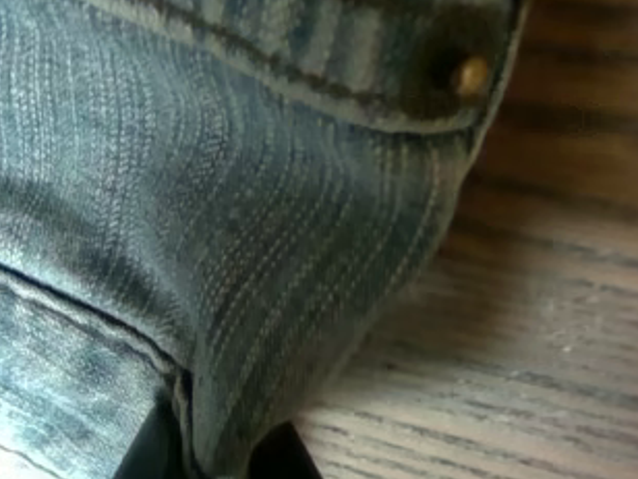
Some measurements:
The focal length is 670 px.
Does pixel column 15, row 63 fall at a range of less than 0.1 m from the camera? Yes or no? yes
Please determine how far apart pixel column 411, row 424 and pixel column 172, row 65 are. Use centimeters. about 6 cm
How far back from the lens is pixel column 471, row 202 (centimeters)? about 8 cm
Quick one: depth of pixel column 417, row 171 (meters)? about 0.07 m
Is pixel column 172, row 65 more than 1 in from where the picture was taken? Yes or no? yes
